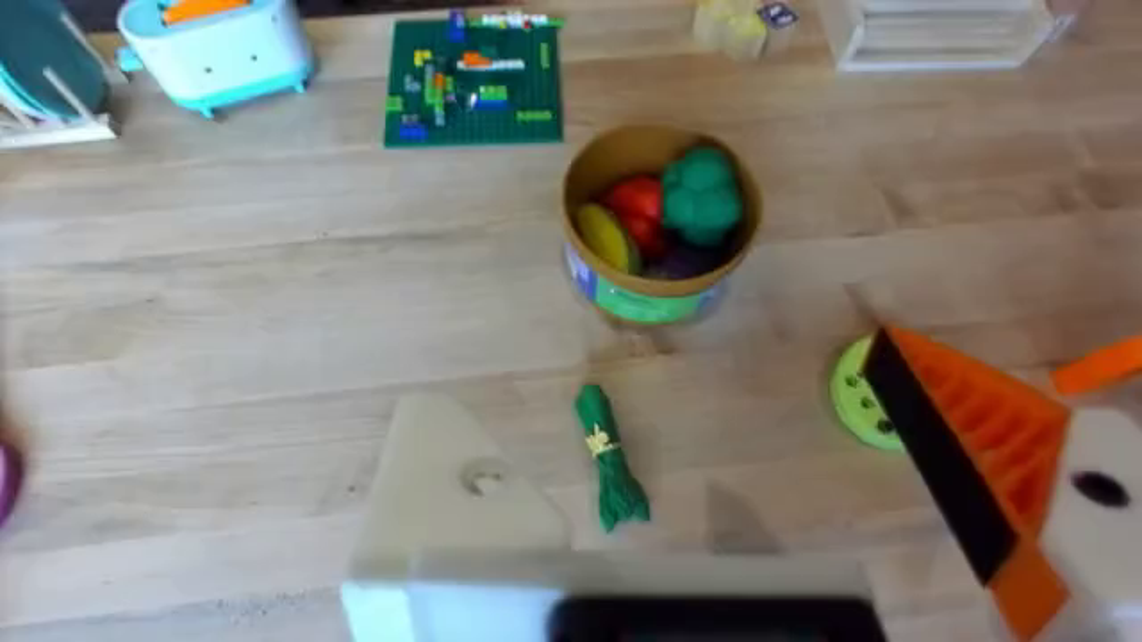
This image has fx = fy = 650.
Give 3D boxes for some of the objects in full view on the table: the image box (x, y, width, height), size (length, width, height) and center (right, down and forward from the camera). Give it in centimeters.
1. green string bundle: [575, 385, 75, 146]; [9.7, 3.5, 3.0]; [2.4, 9.7, 46.3] cm

